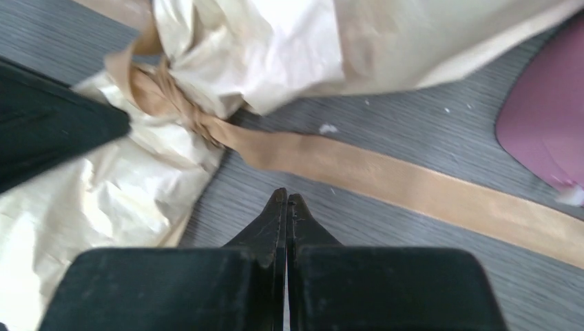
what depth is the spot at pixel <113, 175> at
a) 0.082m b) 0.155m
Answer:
b) 0.155m
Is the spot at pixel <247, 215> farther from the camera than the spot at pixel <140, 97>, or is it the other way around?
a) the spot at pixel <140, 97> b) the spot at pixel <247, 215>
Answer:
b) the spot at pixel <247, 215>
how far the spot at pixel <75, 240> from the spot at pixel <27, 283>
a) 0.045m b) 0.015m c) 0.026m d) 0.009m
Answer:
c) 0.026m
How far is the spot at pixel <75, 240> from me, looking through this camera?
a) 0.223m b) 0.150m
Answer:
b) 0.150m
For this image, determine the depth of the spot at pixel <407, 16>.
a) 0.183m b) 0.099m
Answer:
b) 0.099m
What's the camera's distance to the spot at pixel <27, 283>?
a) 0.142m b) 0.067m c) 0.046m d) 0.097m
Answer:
a) 0.142m
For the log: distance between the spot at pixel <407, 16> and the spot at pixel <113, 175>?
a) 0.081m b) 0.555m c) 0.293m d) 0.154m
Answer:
d) 0.154m
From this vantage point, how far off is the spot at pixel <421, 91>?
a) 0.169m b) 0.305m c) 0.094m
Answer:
a) 0.169m
